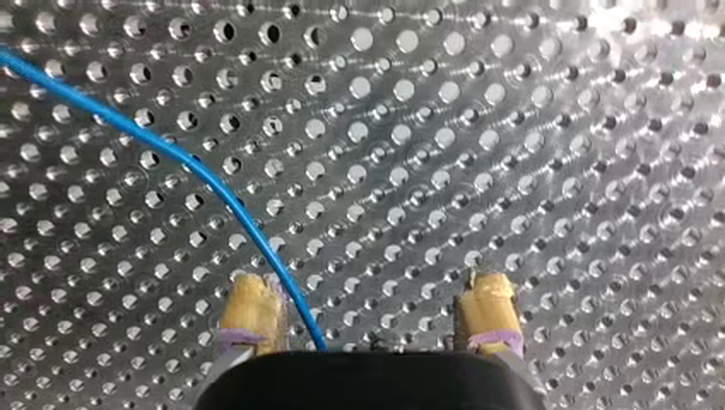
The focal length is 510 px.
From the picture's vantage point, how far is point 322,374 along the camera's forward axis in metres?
0.084

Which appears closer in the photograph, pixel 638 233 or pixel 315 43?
pixel 315 43

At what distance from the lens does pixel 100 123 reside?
0.243 metres

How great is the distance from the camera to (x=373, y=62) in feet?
0.736

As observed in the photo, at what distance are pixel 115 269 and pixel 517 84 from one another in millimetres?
219

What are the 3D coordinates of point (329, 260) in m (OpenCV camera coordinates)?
(-0.018, 0.021, 0.260)

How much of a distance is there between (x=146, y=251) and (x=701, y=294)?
28.0 centimetres

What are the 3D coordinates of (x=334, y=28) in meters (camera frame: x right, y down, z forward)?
(-0.013, -0.082, 0.220)

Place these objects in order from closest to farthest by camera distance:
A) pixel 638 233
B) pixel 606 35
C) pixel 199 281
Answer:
pixel 606 35
pixel 638 233
pixel 199 281

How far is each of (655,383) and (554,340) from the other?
61 millimetres

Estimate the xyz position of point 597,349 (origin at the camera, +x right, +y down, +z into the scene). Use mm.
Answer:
(121, 68, 269)

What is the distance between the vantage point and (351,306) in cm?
26.9

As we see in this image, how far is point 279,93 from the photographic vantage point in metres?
0.232

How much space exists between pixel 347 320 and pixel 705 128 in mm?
190

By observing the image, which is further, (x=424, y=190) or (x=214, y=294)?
(x=214, y=294)

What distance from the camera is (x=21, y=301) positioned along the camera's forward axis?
0.925 ft

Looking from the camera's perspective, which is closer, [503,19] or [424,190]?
[503,19]

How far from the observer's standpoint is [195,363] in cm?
28.9

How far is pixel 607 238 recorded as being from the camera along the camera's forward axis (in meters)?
0.247

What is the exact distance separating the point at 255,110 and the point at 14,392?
9.10 inches

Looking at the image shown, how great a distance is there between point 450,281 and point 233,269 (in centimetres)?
11.2

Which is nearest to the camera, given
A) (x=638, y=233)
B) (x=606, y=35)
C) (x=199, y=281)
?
(x=606, y=35)

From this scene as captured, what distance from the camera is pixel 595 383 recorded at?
0.277 m
